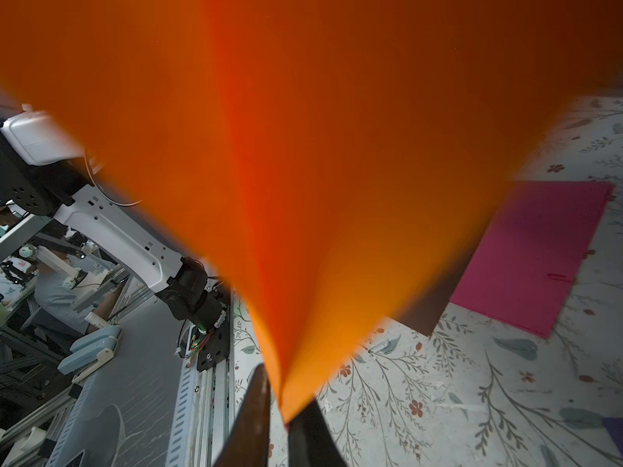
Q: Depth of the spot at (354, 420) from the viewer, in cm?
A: about 30.4 cm
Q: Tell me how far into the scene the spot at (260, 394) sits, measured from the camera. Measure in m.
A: about 0.076 m
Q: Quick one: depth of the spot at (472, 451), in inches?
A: about 9.8 in
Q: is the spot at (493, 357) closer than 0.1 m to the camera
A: no
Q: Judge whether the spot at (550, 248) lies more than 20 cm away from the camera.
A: yes
